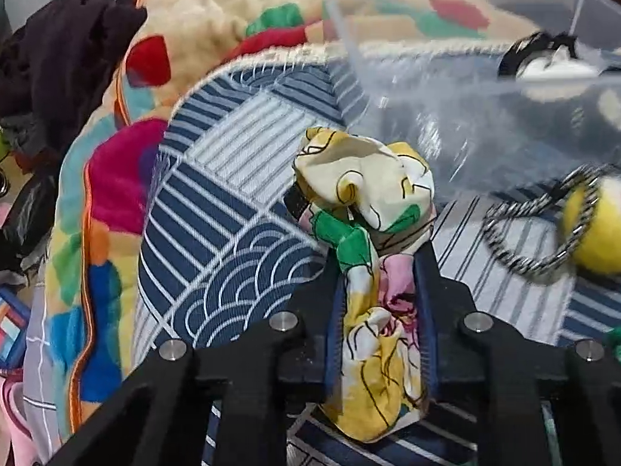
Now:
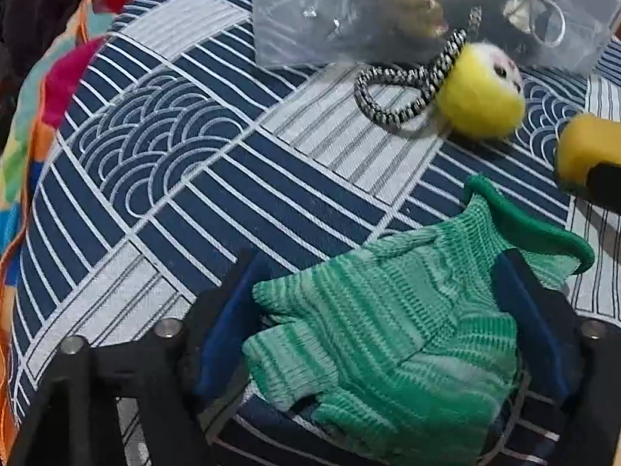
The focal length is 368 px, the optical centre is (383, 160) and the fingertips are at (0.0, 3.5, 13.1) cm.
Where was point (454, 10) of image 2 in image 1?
[559, 121]
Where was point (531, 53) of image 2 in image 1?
out of view
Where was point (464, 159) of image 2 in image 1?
[594, 296]
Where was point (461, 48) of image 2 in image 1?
[599, 196]
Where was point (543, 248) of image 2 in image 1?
out of view
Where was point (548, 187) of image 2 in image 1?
out of view
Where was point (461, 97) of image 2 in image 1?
[598, 245]
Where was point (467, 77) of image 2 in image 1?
[607, 227]
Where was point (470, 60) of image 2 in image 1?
[608, 207]
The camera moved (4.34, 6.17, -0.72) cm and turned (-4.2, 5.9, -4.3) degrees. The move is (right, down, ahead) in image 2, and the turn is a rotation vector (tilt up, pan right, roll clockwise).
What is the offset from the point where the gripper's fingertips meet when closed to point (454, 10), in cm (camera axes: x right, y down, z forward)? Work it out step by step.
Same point in image 1: (559, 121)
Lens distortion: too large to triangulate
Estimated depth ~ 18.9 cm
Right of the camera ~ 4.0 cm
Down from the camera ~ -8.3 cm
Offset = (right, down, depth) - fingertips = (4.0, -8.3, 18.9) - (0.0, 3.5, 13.1) = (4.0, -11.8, 5.8) cm
Between the fingers? no
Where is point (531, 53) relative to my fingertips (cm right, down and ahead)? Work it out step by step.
Same point in image 1: out of view, so can't triangulate
Estimated depth ~ 23.2 cm
Right of the camera ~ 10.3 cm
Down from the camera ~ -7.4 cm
Offset = (right, down, depth) - fingertips = (10.3, -7.4, 23.2) - (0.0, 3.5, 13.1) = (10.3, -10.9, 10.1) cm
Between the fingers? no
